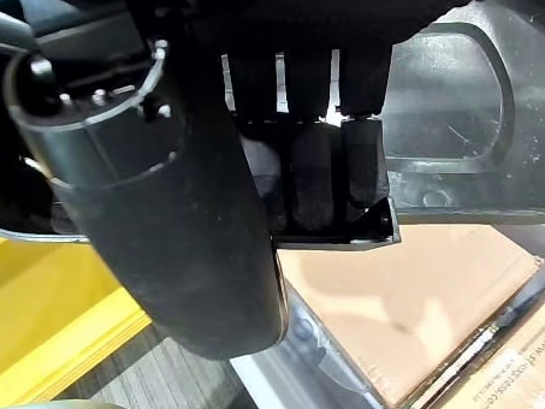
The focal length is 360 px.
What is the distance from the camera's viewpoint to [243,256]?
8.1 cm

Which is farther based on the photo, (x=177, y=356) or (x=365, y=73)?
(x=177, y=356)

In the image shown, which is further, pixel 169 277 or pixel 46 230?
pixel 46 230

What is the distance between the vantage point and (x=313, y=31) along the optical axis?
68mm

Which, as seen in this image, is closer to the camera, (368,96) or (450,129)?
(368,96)

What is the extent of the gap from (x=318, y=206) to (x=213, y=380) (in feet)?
2.73

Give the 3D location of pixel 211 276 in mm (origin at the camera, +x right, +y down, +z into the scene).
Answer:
(-13, 15, 79)

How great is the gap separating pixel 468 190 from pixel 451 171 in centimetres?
1.1

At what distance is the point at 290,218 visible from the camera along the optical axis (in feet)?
0.32

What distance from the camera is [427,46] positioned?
0.18 m

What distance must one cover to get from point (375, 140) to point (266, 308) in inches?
2.10

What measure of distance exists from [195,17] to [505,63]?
0.18 metres

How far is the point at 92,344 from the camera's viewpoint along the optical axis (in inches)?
26.89

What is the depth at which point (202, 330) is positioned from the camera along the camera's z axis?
0.299 feet

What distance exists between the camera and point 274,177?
3.85 inches

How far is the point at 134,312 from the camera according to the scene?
2.315ft

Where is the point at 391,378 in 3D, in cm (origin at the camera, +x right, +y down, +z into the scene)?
(14.2, 20.6, 44.7)

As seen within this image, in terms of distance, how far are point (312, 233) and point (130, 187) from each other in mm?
52

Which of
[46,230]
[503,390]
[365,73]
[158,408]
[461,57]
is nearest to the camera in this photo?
[365,73]

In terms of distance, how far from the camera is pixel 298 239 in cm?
9.6

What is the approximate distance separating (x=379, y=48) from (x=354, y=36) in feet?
0.06

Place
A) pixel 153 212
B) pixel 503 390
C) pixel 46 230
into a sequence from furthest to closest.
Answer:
pixel 503 390
pixel 46 230
pixel 153 212

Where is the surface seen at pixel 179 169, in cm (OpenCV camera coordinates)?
(-1.6, -0.6, 6.3)
